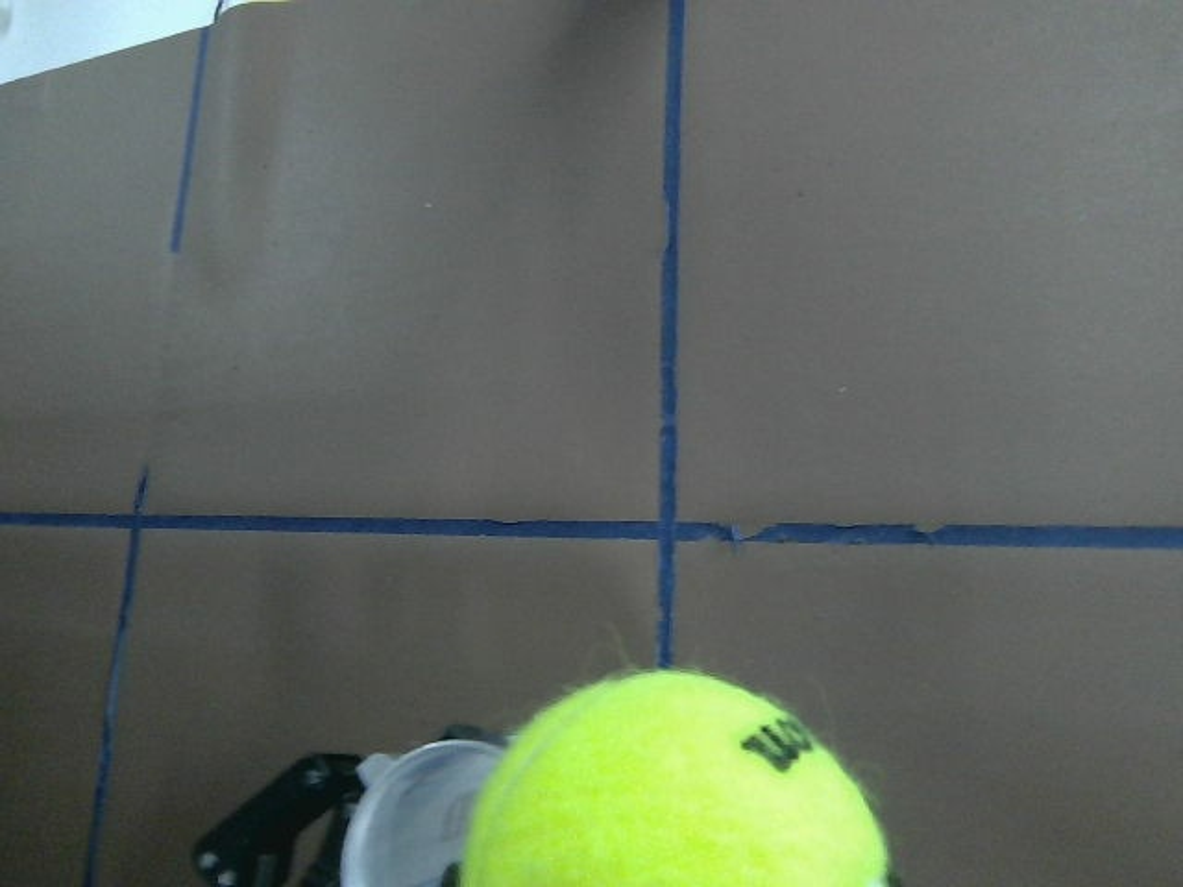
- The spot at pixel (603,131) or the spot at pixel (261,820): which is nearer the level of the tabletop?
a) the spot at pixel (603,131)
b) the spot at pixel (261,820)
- a) the spot at pixel (603,131)
